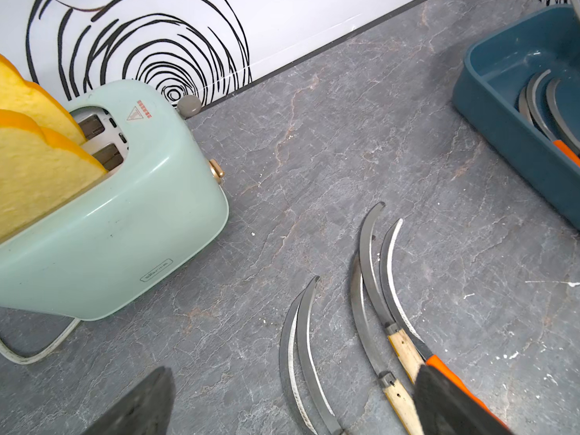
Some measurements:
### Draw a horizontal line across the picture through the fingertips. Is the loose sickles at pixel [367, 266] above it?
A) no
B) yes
B)

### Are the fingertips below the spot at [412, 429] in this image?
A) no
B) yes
A)

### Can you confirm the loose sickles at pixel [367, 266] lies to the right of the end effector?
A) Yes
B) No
A)

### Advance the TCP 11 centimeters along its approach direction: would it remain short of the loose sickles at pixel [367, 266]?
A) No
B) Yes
B)

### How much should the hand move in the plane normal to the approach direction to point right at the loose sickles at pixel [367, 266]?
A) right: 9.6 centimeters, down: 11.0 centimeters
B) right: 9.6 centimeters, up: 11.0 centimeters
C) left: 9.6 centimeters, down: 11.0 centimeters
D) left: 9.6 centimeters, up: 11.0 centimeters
A)

